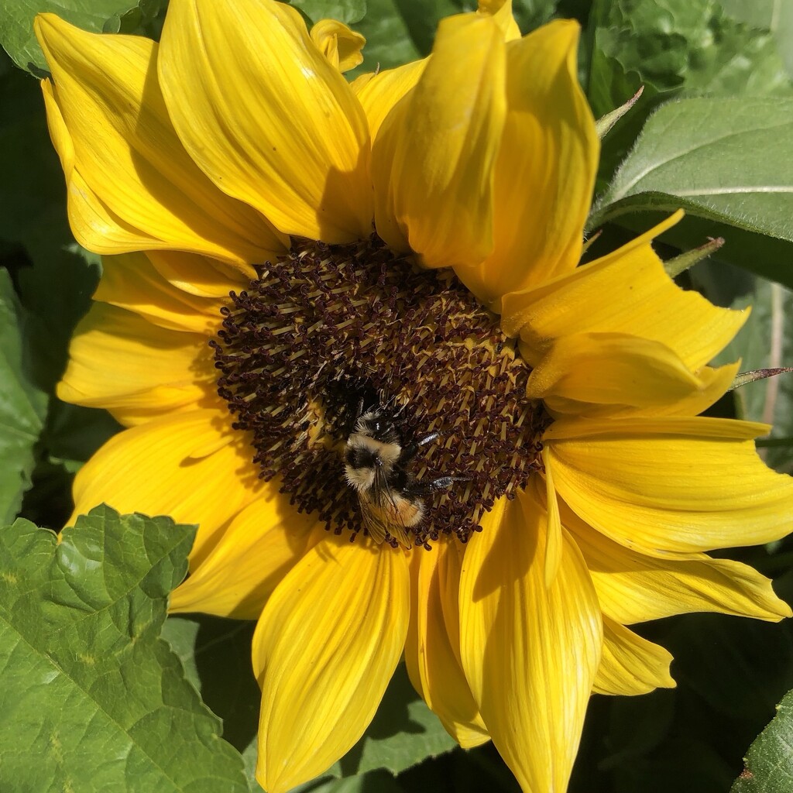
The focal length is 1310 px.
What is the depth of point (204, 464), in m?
0.18
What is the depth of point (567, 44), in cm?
12.7
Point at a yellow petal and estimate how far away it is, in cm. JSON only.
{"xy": [538, 167], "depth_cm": 13.6}
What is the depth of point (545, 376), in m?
0.15
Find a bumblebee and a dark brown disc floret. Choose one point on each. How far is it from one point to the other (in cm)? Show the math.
Bumblebee: pixel (387, 475), depth ≈ 16.7 cm
Dark brown disc floret: pixel (385, 362), depth ≈ 16.2 cm
Gap across the image ≈ 1.4 cm
Depth gap = 16.7 - 16.2 = 0.5 cm
Straight-line distance = √(gap across the image² + depth gap²) = √(1.4² + 0.5²) = 1.5 cm
